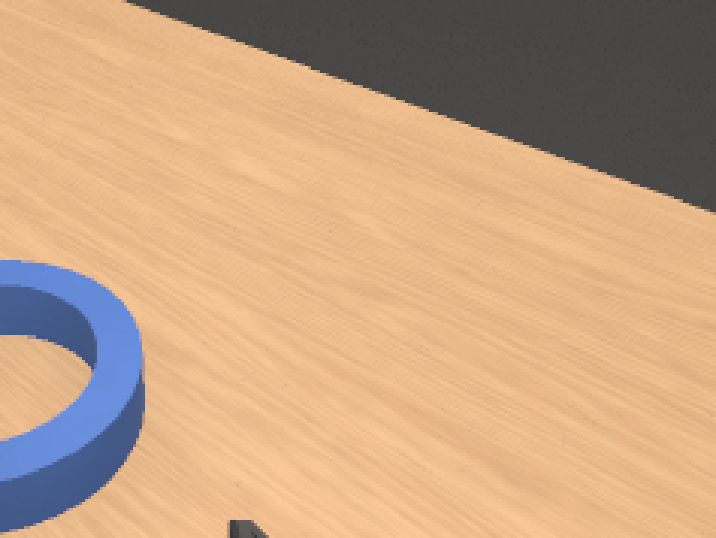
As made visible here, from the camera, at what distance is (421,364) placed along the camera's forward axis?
304mm

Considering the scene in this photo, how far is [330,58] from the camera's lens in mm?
2073

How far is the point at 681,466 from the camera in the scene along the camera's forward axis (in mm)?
283

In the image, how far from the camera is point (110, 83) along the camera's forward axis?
0.457 meters

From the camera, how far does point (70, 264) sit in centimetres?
32.3

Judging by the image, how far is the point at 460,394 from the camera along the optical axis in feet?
0.966

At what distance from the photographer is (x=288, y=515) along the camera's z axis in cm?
24.1
